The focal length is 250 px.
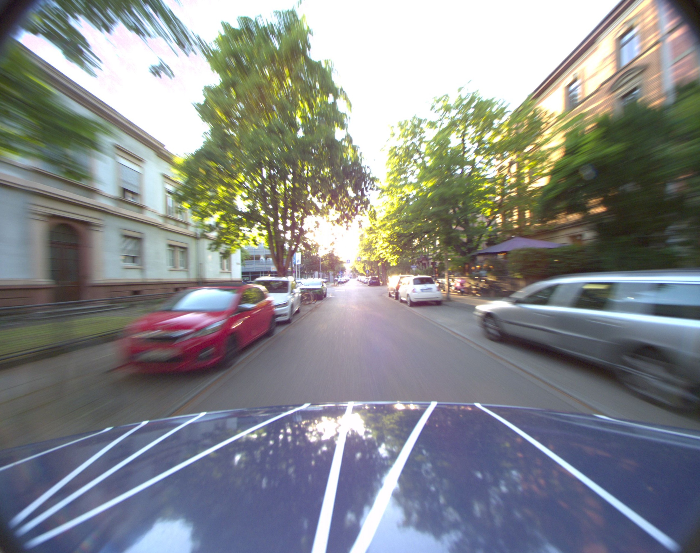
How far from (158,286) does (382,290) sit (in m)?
19.0

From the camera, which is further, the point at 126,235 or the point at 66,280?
the point at 126,235

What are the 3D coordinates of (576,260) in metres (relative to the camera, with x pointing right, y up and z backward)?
(10.11, 0.84, -11.01)

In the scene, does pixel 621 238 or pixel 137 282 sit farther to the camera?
pixel 137 282

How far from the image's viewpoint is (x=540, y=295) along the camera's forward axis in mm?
4269

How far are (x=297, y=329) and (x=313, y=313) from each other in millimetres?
3857

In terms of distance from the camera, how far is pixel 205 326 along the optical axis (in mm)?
4070

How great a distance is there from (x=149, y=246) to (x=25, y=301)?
613 cm

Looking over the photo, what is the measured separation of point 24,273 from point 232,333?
10.5m

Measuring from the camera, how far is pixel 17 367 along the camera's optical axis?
4.39 meters

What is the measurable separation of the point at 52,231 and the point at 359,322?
12.8 meters

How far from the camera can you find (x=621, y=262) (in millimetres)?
7239

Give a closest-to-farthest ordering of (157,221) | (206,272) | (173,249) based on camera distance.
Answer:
(157,221)
(173,249)
(206,272)

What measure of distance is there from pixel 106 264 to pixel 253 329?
38.3ft

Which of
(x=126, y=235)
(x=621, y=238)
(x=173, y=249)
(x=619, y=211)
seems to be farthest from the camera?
(x=173, y=249)

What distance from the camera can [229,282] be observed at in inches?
879

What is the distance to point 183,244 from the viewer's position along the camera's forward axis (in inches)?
688

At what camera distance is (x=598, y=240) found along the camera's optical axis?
8035mm

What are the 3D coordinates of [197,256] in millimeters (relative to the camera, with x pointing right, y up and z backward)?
(-11821, 1769, -18864)

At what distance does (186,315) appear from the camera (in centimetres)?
534

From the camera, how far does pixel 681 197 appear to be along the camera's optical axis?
21.2 ft

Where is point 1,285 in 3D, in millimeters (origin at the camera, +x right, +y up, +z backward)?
(-11578, -199, -8138)

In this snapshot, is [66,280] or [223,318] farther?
[66,280]
